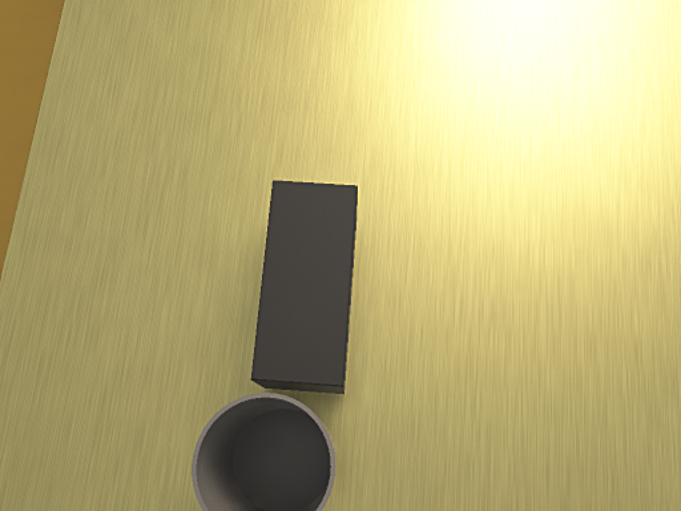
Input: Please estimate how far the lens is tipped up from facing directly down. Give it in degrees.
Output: 16
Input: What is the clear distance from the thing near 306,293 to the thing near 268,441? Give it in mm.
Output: 8
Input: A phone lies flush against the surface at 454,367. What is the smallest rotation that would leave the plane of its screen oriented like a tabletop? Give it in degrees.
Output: 0
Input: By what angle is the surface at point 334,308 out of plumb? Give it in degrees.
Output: 90
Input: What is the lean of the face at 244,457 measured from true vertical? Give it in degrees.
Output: 90
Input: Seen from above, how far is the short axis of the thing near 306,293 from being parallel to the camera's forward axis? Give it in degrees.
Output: 86
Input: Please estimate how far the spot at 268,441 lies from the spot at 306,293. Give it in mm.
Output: 91
